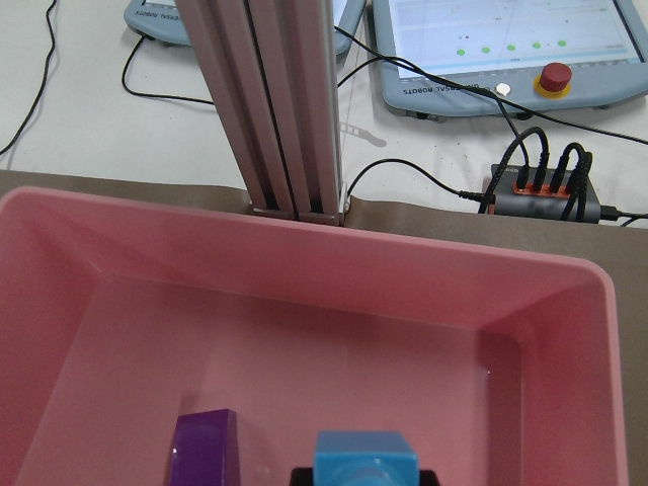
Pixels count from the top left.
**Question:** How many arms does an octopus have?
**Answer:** Eight

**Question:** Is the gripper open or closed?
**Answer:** The gripper's jaws are mostly out of view, so it's not clear whether it is open or closed.

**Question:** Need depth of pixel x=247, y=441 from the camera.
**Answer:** Measured from the camera, pixel x=247, y=441 is 11.4 inches away.

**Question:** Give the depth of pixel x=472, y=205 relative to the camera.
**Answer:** The depth of pixel x=472, y=205 is 18.5 inches.

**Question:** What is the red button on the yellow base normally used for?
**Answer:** Emergency stopping a machine

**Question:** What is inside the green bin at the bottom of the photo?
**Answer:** The bin is pink, not green, and a purple object and a blue object can be seen within its outline.

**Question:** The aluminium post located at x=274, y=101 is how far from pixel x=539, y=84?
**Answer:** The Euclidean distance from pixel x=539, y=84 to the aluminium post located at x=274, y=101 measures 14.7 inches.

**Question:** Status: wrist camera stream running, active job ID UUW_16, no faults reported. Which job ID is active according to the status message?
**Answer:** UUW_16

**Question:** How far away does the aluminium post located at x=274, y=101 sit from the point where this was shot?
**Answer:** The range from the camera to the aluminium post located at x=274, y=101 is 9.3 inches.

